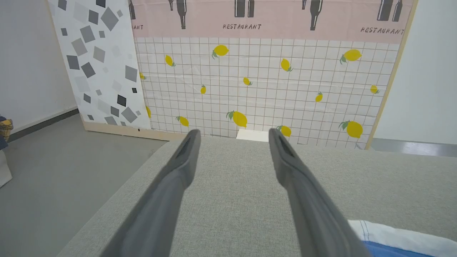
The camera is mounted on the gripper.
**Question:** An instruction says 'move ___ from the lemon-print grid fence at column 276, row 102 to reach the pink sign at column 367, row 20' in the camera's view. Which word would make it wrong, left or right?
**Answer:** Left.

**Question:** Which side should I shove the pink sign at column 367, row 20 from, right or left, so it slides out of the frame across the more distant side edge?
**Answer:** Right.

